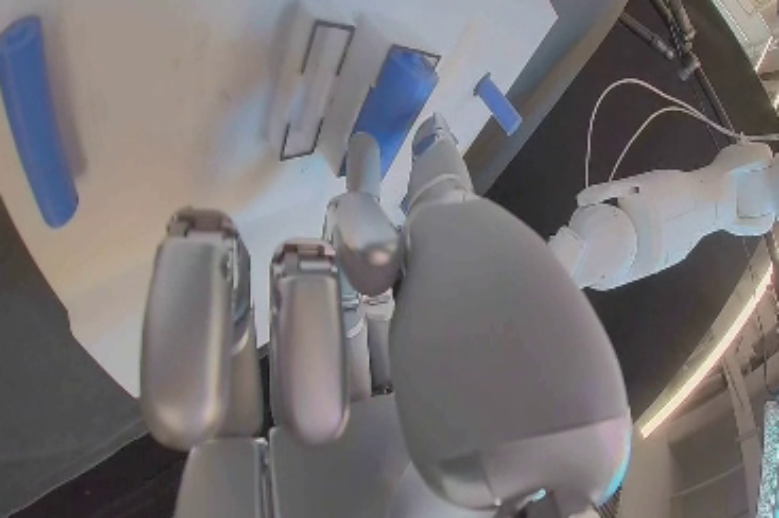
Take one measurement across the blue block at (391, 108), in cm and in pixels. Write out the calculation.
Physical size ≈ 2.4 cm
Edge pixels: (368, 97), (415, 121)
Apparent size = √((415 − 368)² + (121 − 97)²) = 53 px
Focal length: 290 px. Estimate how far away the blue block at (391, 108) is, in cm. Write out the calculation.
Distance = focal length × physical size ÷ apparent size = 290 × 2.4 ÷ 53 = 13.1 cm
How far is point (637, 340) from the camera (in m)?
0.80
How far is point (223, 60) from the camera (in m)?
0.08
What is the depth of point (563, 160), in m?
0.67
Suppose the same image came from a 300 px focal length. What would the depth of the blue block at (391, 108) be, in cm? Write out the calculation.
Distance = focal length × physical size ÷ apparent size = 300 × 2.4 ÷ 53 = 13.6 cm
